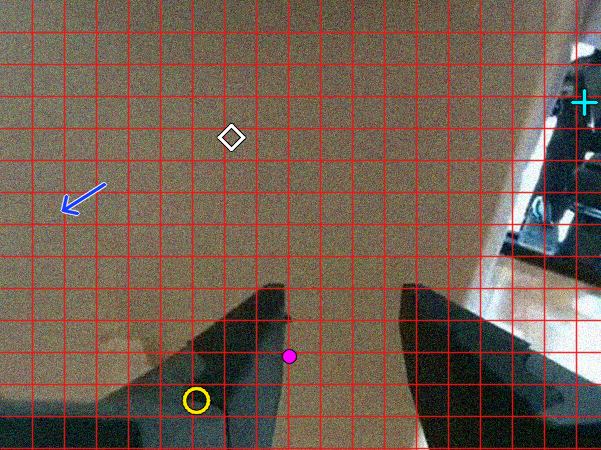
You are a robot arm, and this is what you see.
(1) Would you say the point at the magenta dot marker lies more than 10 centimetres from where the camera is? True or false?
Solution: false
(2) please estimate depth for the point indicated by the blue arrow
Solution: 22.2 centimetres
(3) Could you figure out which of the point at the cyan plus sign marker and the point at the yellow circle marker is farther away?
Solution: the point at the cyan plus sign marker
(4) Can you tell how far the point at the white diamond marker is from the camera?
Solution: 17.5 centimetres
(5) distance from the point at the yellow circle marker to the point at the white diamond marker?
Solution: 12.7 centimetres
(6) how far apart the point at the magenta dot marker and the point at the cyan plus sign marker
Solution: 53.4 centimetres
